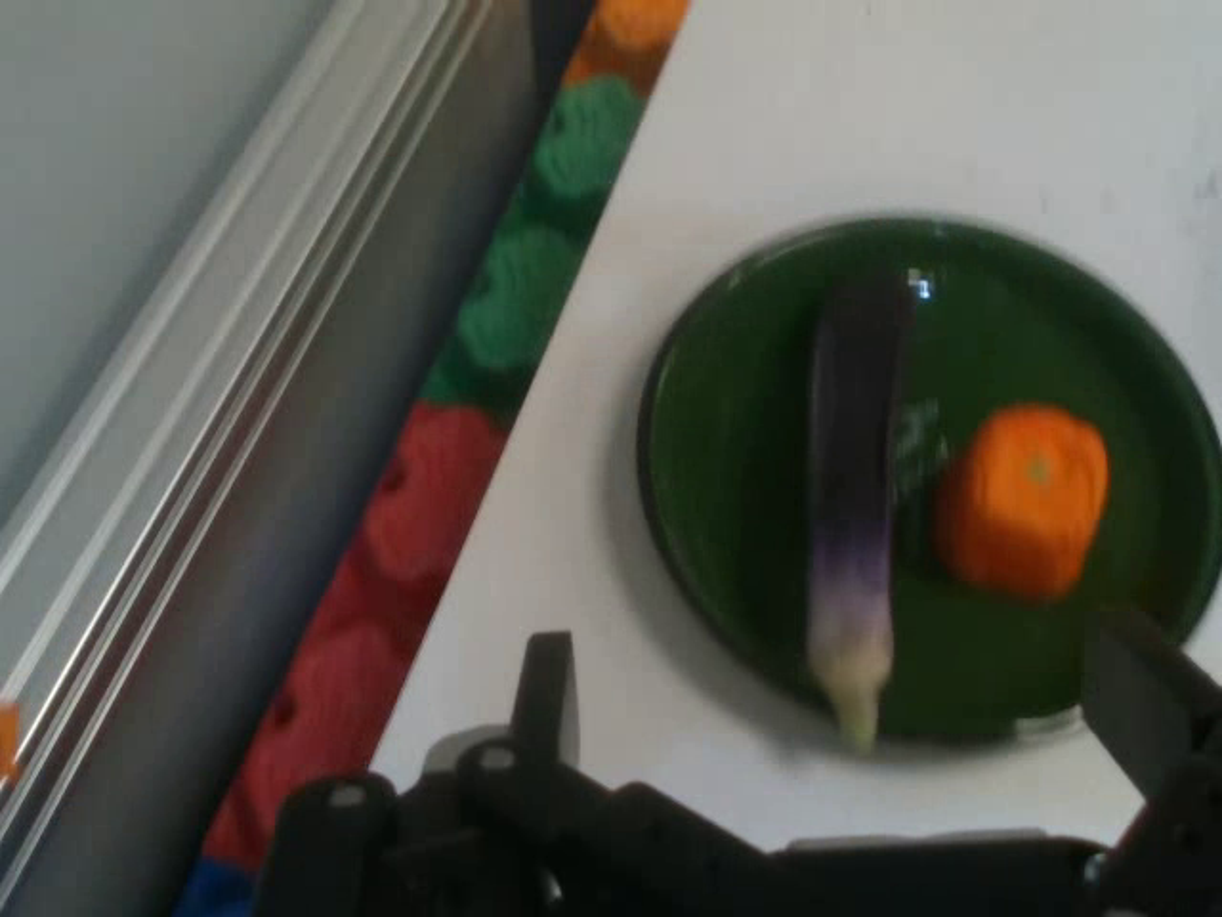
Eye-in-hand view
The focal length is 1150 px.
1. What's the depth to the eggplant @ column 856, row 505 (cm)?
Depth: 41.9 cm.
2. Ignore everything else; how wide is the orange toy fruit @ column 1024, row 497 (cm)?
Close to 5.8 cm.
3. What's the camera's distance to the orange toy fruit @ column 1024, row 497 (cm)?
42.2 cm.
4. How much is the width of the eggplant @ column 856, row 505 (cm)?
About 3.0 cm.
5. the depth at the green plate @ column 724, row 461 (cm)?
47.1 cm from the camera.
